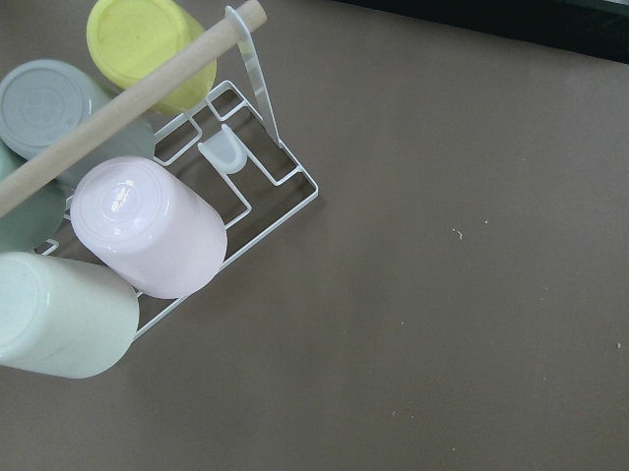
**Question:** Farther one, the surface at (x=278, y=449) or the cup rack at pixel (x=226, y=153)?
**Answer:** The surface at (x=278, y=449) is more distant.

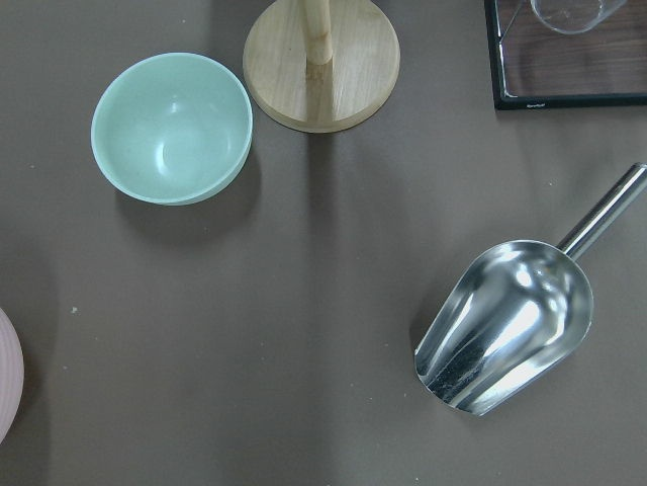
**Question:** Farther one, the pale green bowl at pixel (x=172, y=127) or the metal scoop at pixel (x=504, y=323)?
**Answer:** The pale green bowl is more distant.

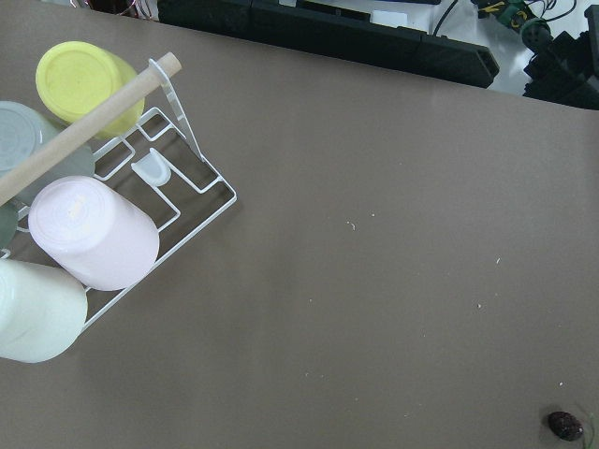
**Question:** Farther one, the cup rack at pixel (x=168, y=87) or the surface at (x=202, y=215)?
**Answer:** The surface at (x=202, y=215) is more distant.

